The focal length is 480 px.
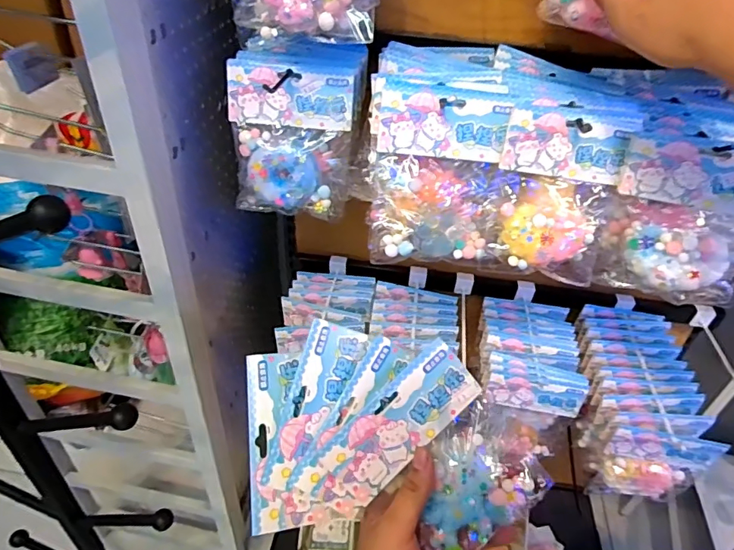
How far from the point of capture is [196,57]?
0.574 metres

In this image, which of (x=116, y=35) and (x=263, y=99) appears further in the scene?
(x=263, y=99)

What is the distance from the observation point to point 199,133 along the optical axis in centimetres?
61.0

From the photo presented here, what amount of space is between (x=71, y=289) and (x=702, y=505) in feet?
3.634

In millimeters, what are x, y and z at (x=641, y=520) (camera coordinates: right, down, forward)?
(659, 591, 1147)

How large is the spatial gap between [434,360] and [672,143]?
291 mm

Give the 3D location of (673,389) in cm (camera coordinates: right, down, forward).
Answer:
(40.4, 15.0, 62.9)

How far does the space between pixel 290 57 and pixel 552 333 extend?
1.659 ft

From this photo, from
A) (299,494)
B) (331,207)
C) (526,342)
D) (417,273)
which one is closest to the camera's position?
(299,494)

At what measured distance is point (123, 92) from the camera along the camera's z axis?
385mm

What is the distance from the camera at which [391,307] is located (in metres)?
0.715

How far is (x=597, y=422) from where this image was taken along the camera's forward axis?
2.121ft

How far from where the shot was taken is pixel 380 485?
36.7 cm

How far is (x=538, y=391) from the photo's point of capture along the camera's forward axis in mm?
634

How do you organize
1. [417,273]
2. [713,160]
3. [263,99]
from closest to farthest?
[713,160]
[263,99]
[417,273]

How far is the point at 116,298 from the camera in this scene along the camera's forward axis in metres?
0.547

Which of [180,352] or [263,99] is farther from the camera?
[180,352]

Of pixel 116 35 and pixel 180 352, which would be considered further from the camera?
pixel 180 352

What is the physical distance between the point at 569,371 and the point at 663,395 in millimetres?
120

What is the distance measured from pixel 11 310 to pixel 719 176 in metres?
1.124

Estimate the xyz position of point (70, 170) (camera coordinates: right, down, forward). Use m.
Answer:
(-0.278, -0.098, 0.453)

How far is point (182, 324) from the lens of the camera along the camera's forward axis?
1.840ft

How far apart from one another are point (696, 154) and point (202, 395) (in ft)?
2.099
